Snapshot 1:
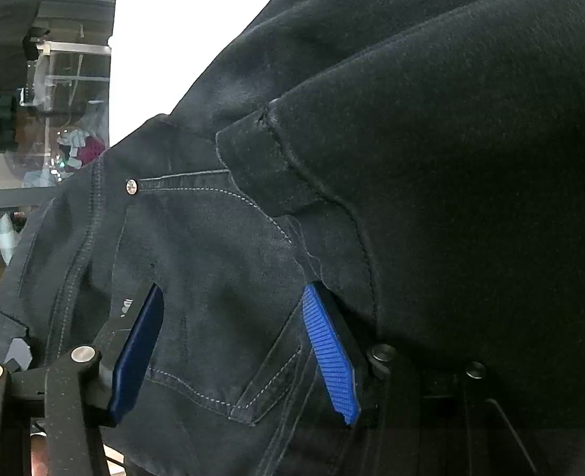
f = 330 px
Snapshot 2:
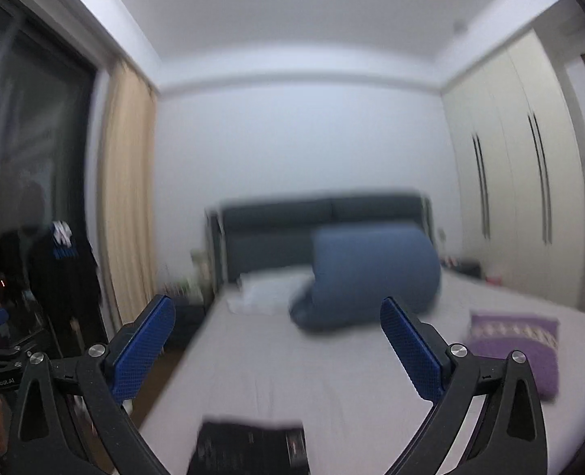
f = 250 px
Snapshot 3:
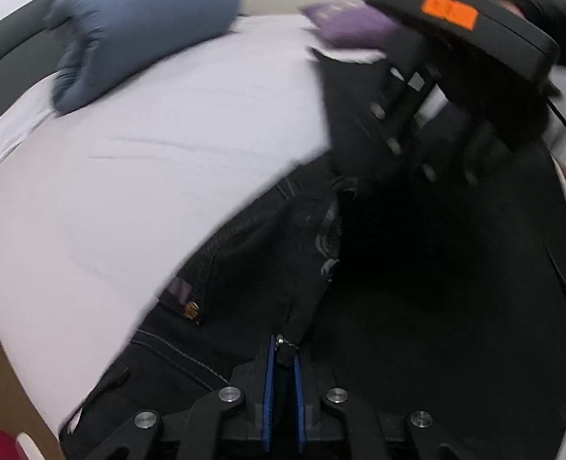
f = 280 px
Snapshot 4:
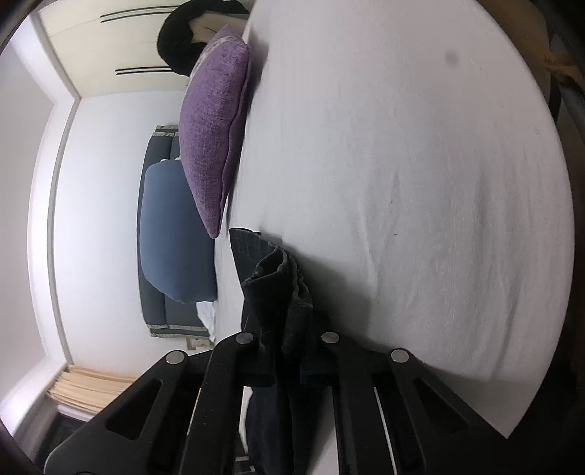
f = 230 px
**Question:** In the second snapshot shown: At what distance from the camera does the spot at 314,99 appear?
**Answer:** 235.2 centimetres

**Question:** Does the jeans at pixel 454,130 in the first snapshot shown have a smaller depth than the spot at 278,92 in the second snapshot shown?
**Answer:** yes

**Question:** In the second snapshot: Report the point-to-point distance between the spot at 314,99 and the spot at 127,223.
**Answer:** 222.3 centimetres

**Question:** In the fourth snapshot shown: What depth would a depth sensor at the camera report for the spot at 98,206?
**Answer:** 180.0 centimetres

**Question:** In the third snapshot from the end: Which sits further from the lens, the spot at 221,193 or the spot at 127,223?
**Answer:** the spot at 221,193

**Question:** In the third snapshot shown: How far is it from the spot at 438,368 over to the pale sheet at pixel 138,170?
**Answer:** 35.0 centimetres

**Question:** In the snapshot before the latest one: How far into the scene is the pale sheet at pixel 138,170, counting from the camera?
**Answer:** 29.9 centimetres

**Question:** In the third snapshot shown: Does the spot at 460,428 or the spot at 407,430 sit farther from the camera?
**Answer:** the spot at 460,428

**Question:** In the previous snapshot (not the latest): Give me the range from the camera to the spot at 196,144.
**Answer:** 31.2 centimetres

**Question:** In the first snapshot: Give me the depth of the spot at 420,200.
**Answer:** 9.6 centimetres

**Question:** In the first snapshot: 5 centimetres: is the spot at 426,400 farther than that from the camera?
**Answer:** yes

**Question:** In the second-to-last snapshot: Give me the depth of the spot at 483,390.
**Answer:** 11.0 centimetres

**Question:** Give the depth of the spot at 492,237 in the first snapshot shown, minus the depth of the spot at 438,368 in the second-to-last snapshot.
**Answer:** -3.6 centimetres

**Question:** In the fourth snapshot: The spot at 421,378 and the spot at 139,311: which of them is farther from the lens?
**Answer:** the spot at 139,311

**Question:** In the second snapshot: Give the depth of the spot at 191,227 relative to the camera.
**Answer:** 246.3 centimetres

